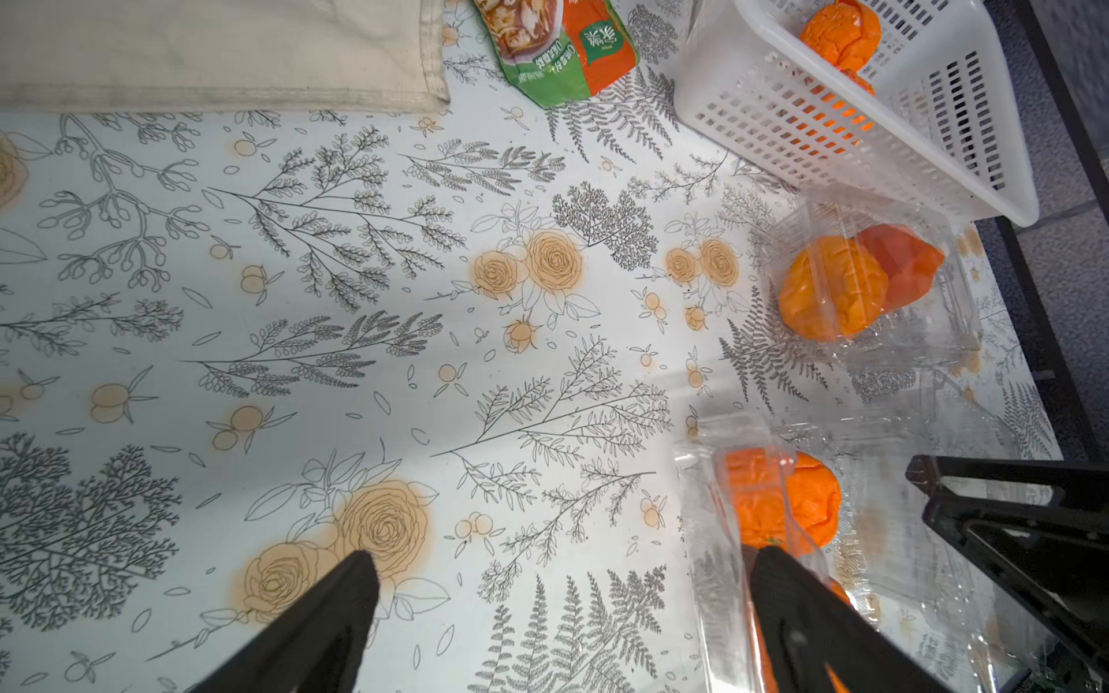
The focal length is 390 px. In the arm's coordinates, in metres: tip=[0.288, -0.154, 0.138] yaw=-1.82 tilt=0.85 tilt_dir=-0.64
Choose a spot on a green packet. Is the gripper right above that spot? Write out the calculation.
Green packet: pixel (557, 55)
Where the gripper would land: (466, 517)
Offset right in the picture: about 0.042 m
Offset up in the picture: about 0.294 m
Picture right, in the arm's axes = (cos(yaw), sin(yaw)) = (cos(-1.82), sin(-1.82)) = (-0.247, -0.969)
Picture up, in the arm's axes = (-sin(yaw), cos(yaw)) = (0.969, -0.247)
Move = offset right * picture right + offset up * picture up = 0.042 * (-0.247, -0.969) + 0.294 * (0.969, -0.247) = (0.275, -0.113) m
New position = tip + move = (0.288, -0.154) + (0.275, -0.113) = (0.563, -0.267) m
Length of the move = sqrt(0.275^2 + (-0.113)^2) = 0.297 m
Lined up (within 0.02 m)? 0.297 >= 0.02, so no
